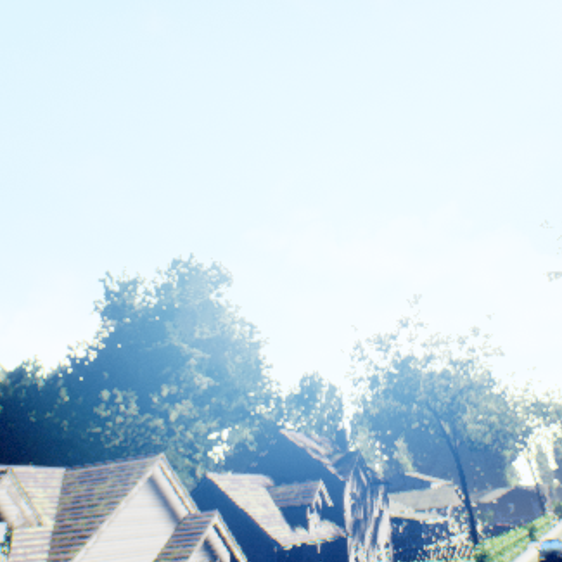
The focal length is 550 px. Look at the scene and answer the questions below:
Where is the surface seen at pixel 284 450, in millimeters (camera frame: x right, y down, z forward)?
(836, 13435, 48346)

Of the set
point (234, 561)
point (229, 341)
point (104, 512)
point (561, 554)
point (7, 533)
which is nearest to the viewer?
point (7, 533)

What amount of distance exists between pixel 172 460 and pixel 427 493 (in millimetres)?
34270

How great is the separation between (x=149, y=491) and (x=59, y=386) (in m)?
46.8

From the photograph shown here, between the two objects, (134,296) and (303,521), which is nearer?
(303,521)

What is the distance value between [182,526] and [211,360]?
169ft

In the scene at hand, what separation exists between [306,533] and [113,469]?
16645 millimetres

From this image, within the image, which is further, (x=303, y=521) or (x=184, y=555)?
(x=303, y=521)

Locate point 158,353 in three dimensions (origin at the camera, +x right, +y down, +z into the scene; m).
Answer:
(-13.04, 7.50, 66.81)

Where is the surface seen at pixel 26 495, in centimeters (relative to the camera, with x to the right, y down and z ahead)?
(-821, 690, 2128)

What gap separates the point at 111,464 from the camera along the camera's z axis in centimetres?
2819

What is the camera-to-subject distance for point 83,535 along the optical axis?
23425mm

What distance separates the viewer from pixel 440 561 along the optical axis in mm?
55292

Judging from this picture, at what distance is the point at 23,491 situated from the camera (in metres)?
21.2

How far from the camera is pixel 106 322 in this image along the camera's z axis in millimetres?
73901

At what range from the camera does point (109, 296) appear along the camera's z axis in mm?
80842

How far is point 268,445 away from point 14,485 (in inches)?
1165

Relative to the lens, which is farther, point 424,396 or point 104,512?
point 424,396

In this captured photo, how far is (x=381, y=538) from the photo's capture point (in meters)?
49.7

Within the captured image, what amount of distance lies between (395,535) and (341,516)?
22.4 m

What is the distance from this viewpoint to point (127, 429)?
62823 mm

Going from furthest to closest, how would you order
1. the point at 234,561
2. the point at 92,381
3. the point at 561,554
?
the point at 92,381 > the point at 561,554 > the point at 234,561

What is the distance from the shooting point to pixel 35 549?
23.1 m
